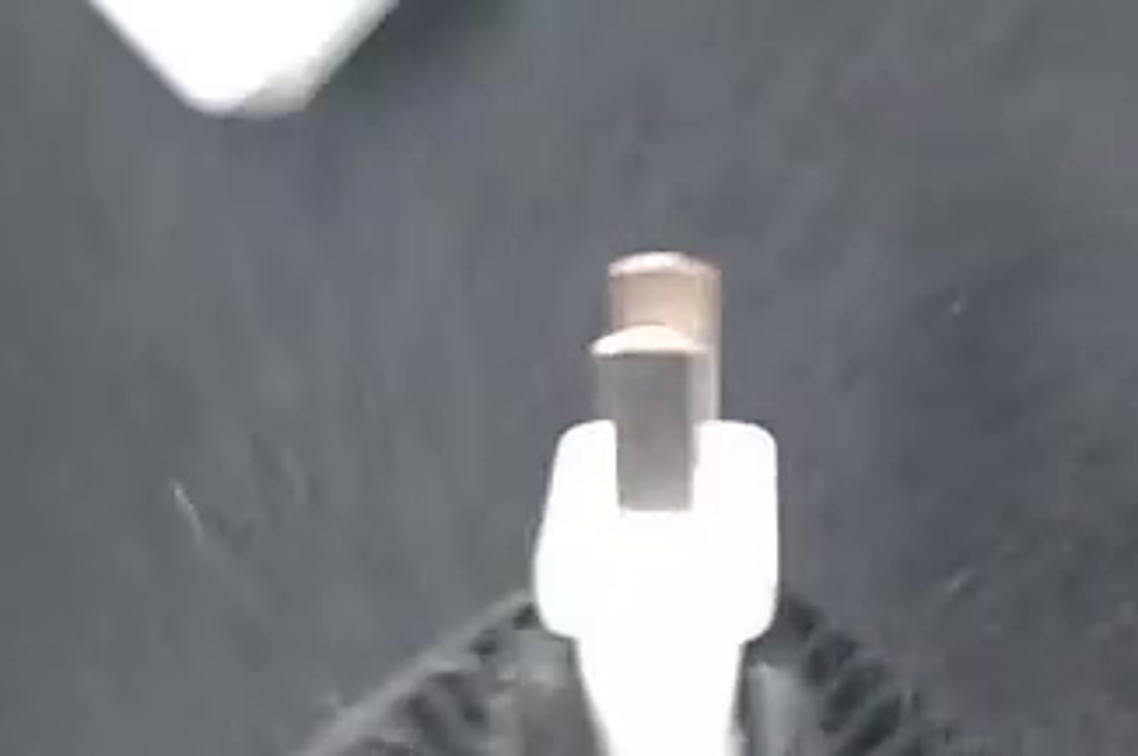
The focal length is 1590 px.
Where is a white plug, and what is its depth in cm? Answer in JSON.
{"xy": [656, 551], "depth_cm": 11.4}
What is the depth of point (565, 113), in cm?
15.8
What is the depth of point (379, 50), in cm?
15.6
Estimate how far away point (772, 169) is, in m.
0.16
